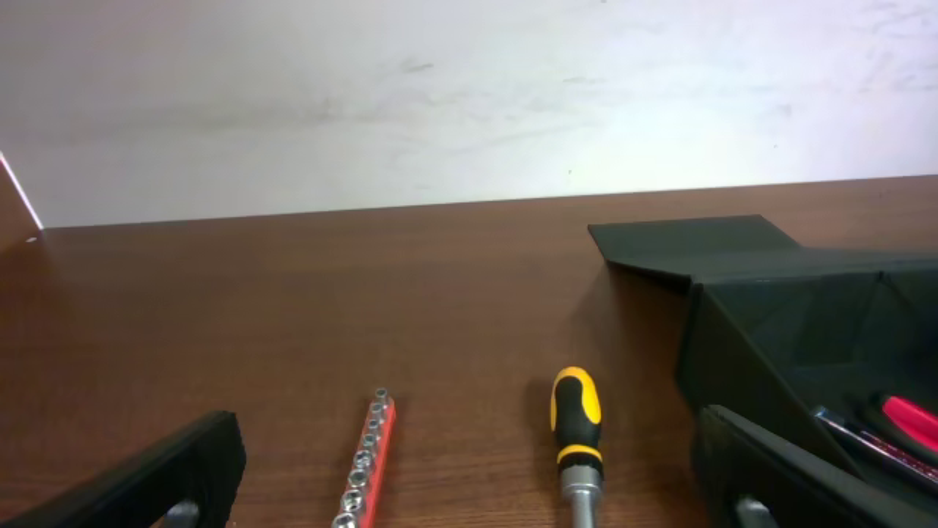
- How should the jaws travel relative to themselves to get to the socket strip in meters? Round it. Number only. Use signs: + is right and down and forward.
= -0.06, +0.14, +0.11
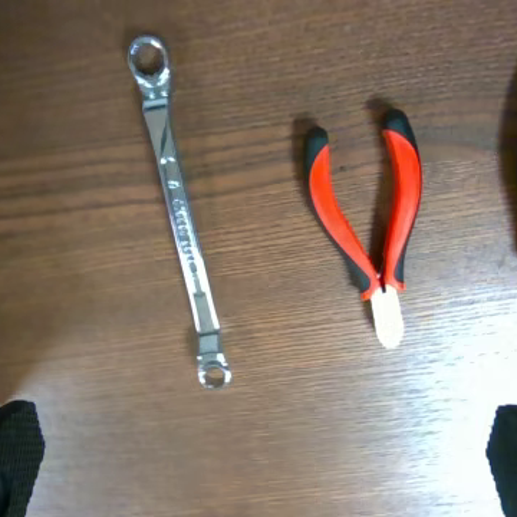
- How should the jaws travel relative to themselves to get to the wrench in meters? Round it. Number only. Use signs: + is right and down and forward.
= -0.05, -0.06, +0.14
